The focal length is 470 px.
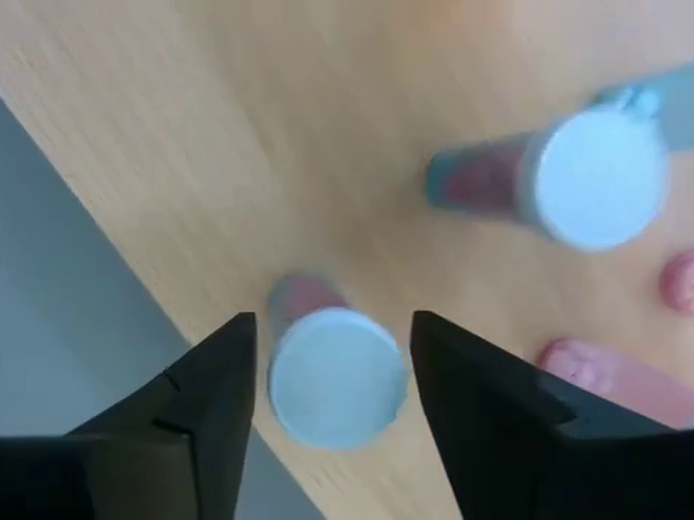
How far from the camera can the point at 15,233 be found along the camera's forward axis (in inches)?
6.65

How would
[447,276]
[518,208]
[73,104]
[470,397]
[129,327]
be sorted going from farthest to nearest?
[129,327], [447,276], [73,104], [518,208], [470,397]

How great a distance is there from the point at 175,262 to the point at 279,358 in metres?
0.07

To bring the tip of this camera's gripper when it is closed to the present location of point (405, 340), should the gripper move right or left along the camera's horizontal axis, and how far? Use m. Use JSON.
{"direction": "right", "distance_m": 0.020}

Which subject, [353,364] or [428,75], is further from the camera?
[428,75]

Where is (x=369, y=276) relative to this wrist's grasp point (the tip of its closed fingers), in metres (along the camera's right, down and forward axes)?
(0.008, -0.013, 0.042)

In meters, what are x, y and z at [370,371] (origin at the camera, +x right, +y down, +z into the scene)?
(0.004, 0.020, 0.087)

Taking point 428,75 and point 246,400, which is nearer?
point 246,400

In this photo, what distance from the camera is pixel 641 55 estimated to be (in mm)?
157

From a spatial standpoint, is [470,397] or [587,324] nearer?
[470,397]

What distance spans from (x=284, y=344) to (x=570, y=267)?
117mm

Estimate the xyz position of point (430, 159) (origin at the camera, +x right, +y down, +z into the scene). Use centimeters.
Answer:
(2.5, -3.1, 15.0)

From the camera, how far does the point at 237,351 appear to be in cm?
8.4

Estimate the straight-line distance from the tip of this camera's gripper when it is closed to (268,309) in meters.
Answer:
0.04

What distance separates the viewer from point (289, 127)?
14.1 cm

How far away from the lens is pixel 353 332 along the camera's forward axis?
86mm

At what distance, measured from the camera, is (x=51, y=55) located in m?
0.13

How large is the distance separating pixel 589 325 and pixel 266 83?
0.13 meters

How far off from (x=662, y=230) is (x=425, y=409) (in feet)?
0.39

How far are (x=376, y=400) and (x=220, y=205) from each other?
8.0 cm

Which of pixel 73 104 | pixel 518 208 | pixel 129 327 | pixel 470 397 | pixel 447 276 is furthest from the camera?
pixel 129 327

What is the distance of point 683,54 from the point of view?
160 millimetres

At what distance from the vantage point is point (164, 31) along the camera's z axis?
0.13 m

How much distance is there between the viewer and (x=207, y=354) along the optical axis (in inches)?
3.20

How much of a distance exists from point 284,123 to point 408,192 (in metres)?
0.04

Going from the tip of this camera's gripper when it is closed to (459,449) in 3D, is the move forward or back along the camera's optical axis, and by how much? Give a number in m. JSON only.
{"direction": "back", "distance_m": 0.024}

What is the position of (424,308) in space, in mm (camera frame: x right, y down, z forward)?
(25, 16, 157)
